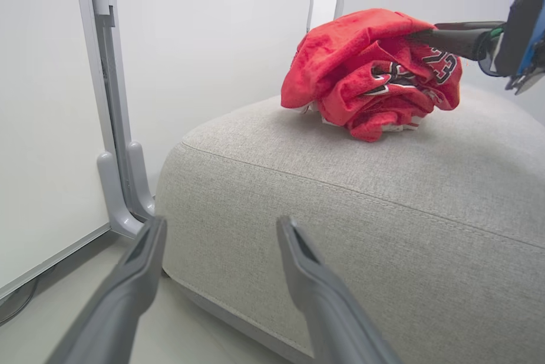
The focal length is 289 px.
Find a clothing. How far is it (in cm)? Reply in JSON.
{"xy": [372, 76], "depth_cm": 29.2}
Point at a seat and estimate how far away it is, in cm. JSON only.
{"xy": [384, 207], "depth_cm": 26.6}
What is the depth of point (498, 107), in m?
0.454
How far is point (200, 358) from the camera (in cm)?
47.7
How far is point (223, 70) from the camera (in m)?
0.870
